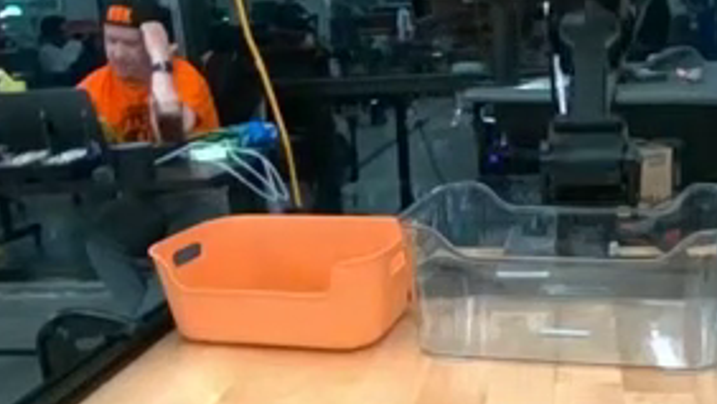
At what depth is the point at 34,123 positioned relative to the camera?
2431mm

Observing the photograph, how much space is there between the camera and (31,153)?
235.4 centimetres

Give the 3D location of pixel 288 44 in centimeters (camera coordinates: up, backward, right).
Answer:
(66.3, -369.8, -28.4)

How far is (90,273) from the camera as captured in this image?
3779mm

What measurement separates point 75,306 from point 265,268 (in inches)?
115.44

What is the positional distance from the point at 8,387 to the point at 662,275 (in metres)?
2.747

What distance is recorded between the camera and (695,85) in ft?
3.766

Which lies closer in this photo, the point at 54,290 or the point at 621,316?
the point at 621,316

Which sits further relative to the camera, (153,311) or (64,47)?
(64,47)

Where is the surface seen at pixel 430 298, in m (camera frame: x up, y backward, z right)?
(-0.073, -0.613, 0.055)

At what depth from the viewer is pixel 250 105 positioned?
3.423m

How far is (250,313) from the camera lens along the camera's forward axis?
2.206 feet

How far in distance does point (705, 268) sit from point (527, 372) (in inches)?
5.73

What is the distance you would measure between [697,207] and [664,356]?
13.2 centimetres

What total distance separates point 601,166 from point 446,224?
0.467 feet

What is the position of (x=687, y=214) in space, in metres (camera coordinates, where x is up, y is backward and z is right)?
(-0.009, -0.623, 0.258)

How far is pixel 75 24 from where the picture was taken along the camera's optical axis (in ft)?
12.227

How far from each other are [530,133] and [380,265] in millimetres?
616

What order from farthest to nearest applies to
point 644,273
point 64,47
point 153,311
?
point 64,47, point 153,311, point 644,273

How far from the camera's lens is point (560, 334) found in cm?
58.3

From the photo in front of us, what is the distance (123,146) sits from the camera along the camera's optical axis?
2.322 metres

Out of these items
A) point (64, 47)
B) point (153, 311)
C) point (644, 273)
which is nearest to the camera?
point (644, 273)

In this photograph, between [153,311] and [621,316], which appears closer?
[621,316]
